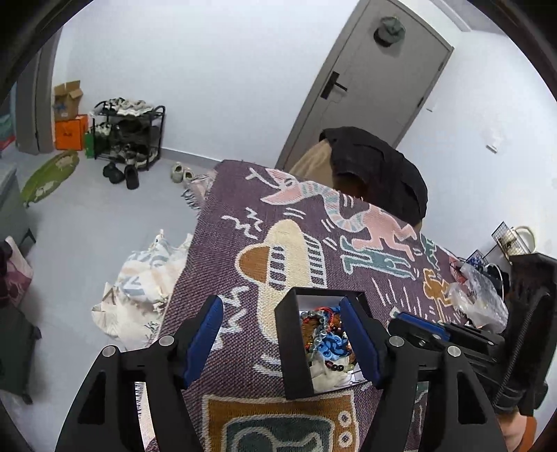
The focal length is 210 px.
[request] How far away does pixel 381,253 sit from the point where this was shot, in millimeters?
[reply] Looks like 442 mm.
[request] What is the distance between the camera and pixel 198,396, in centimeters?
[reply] That's 14.9 cm.
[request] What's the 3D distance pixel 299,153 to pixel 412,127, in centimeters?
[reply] Just about 102.6 cm.
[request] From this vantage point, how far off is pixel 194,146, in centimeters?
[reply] About 154.7 cm from the camera.
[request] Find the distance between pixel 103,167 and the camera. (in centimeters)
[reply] 121.7 cm.
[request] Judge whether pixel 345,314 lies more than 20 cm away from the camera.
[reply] no
